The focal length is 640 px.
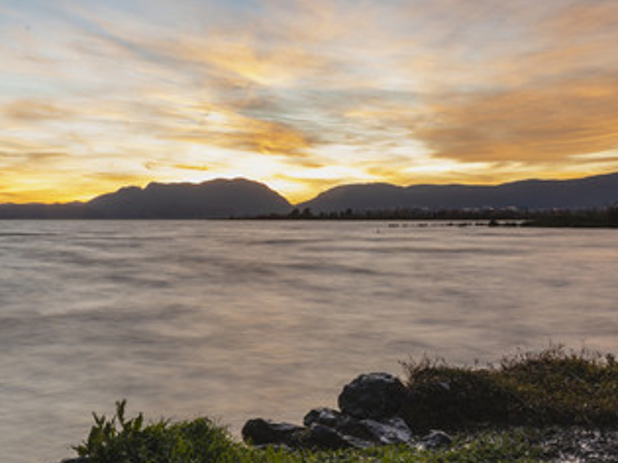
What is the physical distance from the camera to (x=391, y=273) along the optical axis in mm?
32929

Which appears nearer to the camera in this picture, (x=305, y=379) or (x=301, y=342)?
(x=305, y=379)

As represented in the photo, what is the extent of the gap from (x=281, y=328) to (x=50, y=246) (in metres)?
51.0

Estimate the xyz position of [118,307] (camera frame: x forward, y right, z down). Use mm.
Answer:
(21178, -6428, 2562)

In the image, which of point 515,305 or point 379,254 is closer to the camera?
point 515,305

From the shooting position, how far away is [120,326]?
1748 centimetres

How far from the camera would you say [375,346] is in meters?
15.1

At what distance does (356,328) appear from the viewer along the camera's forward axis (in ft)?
57.3

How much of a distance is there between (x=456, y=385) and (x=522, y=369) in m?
1.65

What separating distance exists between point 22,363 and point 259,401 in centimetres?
550

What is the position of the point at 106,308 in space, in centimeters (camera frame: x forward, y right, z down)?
(2072, -669, 257)

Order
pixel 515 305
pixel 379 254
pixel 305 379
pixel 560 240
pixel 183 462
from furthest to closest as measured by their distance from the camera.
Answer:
pixel 560 240, pixel 379 254, pixel 515 305, pixel 305 379, pixel 183 462

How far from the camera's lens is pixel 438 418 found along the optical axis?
26.9 feet

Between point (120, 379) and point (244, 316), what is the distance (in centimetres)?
776

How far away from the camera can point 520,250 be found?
170 feet

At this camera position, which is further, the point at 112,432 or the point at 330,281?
the point at 330,281

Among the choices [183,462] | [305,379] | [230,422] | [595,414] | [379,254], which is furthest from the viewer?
[379,254]

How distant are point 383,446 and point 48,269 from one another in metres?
32.1

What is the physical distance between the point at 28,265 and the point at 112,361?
27.3m

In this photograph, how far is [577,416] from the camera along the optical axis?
7.79m

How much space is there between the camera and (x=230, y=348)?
14900 mm

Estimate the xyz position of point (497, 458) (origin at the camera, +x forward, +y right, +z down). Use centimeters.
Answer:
(630, 178, 218)

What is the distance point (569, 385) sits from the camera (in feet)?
29.3
